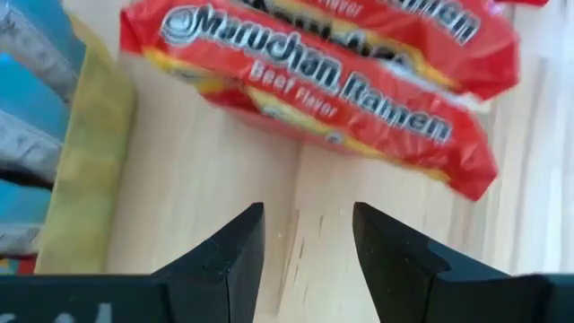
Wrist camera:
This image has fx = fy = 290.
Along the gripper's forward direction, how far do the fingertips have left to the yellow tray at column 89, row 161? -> 4.8 cm.
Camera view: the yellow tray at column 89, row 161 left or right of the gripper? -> Left.
